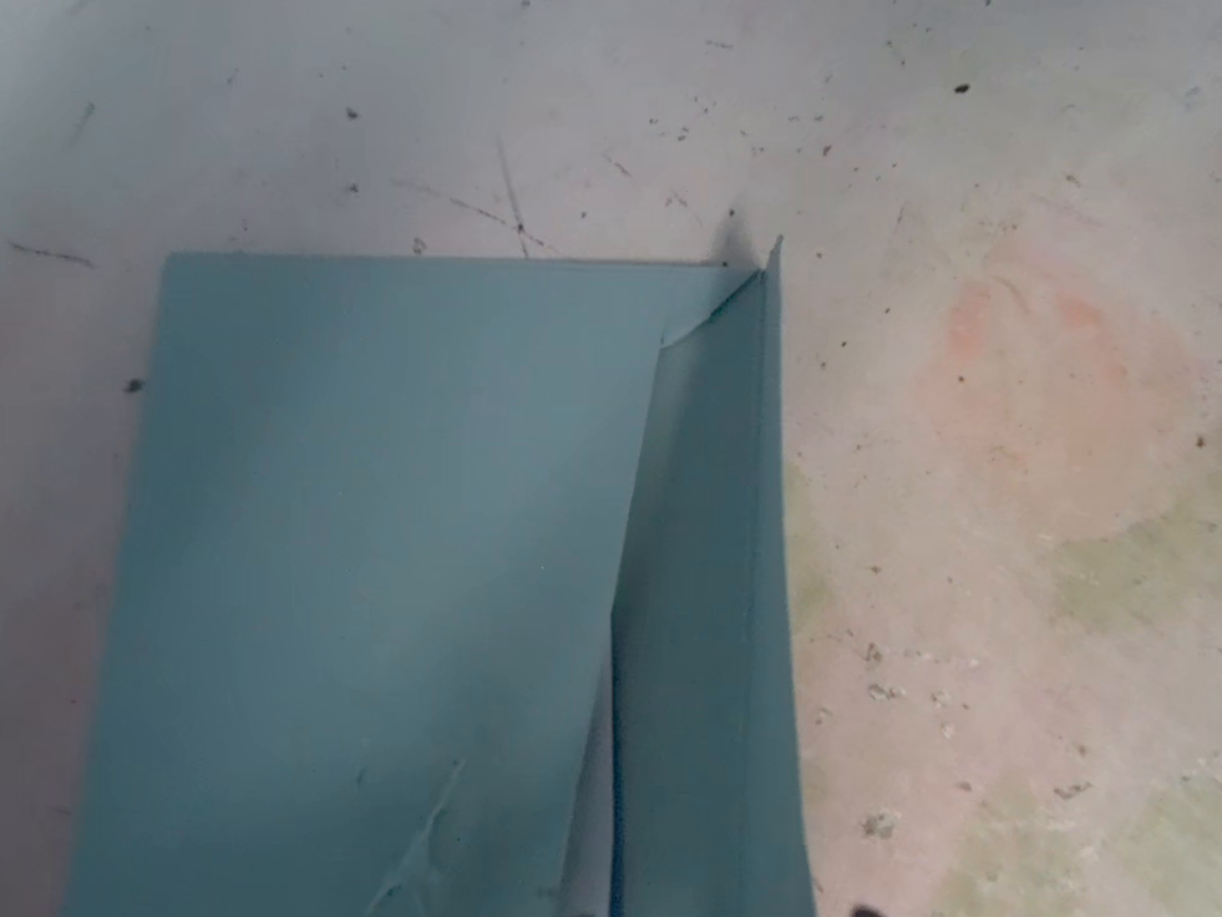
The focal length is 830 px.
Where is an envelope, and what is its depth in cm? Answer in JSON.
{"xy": [445, 725], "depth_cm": 14.1}
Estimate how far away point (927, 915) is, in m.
0.133
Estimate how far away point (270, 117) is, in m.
0.162
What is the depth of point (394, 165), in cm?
15.9
